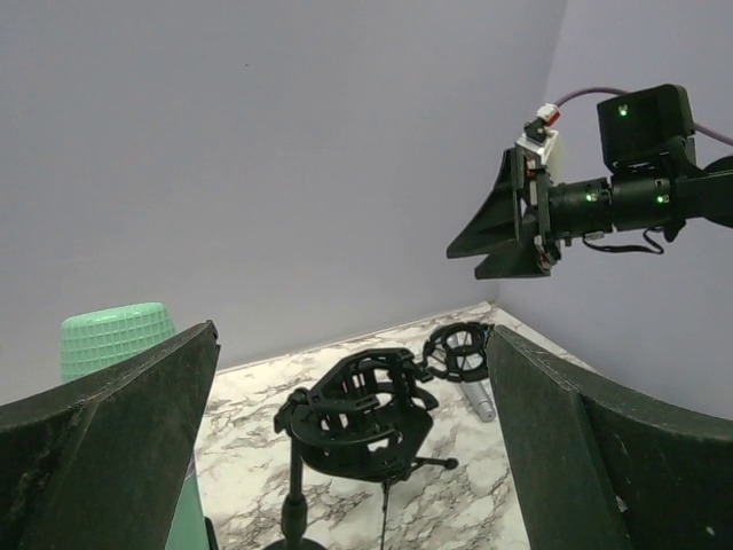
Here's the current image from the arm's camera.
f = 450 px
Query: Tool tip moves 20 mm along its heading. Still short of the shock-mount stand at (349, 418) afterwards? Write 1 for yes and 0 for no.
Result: 1
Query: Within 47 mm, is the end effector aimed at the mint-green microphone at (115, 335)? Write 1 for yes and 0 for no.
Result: 0
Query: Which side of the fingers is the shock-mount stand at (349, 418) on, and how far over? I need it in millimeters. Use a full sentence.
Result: The lateral offset of the shock-mount stand at (349, 418) from the gripper fingertips is 6 mm left.
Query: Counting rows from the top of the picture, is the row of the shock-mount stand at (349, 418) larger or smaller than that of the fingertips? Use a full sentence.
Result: The row number is larger for the shock-mount stand at (349, 418).
